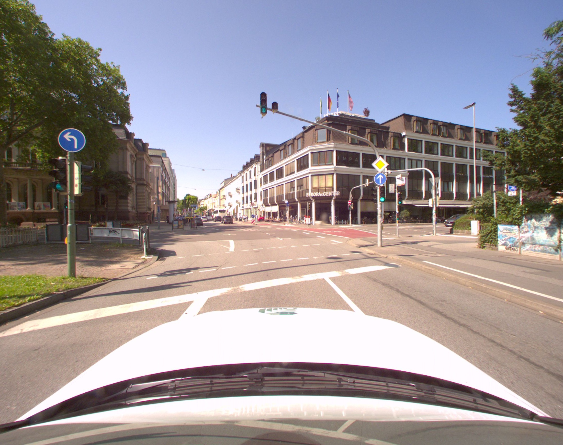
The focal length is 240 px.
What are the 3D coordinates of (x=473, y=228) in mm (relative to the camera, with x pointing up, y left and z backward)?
(-417, -14318, -18206)

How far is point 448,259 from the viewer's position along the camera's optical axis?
7981mm

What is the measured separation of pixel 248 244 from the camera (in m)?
13.2

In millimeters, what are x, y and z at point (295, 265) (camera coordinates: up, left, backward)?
(-1319, -410, -7425)

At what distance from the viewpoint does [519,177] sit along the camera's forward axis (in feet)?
28.5

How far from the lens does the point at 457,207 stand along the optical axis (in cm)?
4729

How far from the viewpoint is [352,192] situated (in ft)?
115

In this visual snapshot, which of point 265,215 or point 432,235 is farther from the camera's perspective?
point 265,215

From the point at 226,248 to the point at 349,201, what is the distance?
25.2 meters

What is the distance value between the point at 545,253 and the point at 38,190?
42697mm

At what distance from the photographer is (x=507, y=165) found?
9.39 meters

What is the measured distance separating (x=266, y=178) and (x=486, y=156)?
1781 inches

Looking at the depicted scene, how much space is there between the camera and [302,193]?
37318 millimetres

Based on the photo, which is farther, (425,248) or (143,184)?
(143,184)

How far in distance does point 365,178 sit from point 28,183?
4230cm

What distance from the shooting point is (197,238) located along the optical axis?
1572cm

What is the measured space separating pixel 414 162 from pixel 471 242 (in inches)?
1245

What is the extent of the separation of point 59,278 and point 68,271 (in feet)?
0.75

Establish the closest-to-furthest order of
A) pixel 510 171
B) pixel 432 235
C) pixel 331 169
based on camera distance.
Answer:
pixel 510 171 < pixel 432 235 < pixel 331 169

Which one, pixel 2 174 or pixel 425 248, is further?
pixel 2 174

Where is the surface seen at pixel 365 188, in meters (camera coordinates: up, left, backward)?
(4.99, -12.35, -35.17)

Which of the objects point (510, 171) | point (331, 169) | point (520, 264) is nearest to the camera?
point (520, 264)

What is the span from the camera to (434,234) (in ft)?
60.5
